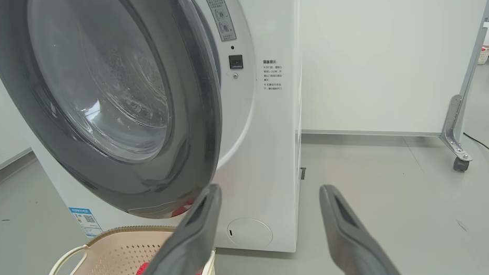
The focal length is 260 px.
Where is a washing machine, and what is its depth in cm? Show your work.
Pixel: (133, 121)
Opposite edges: (23, 116), (299, 116)
Size in pixels = 299 - 23 = 276 px
True size ≈ 47.8 cm
Distance from the camera = focal length × true size / size in pixels = 260 × 47.8 / 276 = 45.0 cm
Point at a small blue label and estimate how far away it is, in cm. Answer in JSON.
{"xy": [83, 214], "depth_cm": 61.5}
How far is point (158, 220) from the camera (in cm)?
58.3
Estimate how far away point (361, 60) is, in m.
0.859
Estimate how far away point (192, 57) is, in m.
0.242
